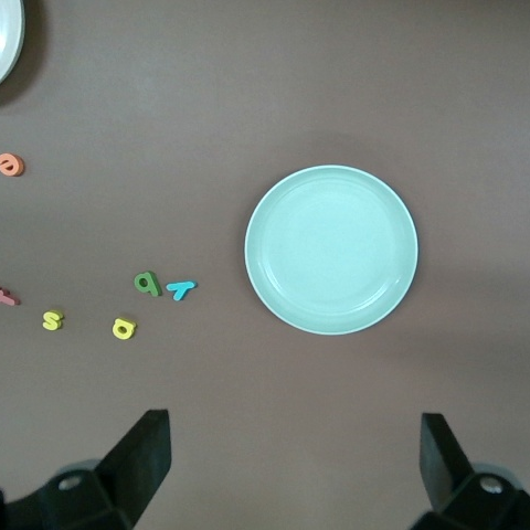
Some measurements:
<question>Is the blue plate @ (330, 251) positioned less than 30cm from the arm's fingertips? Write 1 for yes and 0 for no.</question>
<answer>0</answer>
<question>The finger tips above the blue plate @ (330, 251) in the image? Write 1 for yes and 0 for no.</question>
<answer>0</answer>
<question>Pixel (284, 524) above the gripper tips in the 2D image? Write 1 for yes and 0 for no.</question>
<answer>0</answer>
